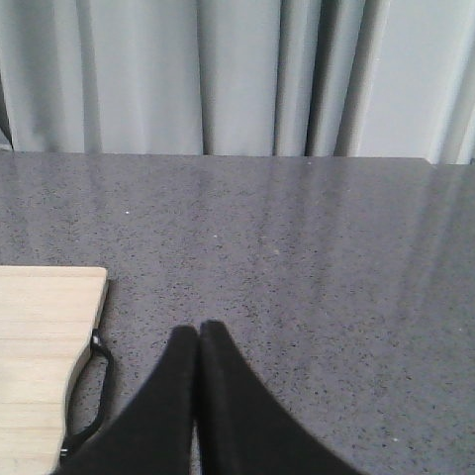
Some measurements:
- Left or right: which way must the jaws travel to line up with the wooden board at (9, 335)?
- My answer: left.
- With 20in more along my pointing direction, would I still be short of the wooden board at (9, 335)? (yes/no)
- no
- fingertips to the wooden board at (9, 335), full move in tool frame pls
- It's 5.8in left, 5.6in down and 9.0in forward in the gripper's frame.
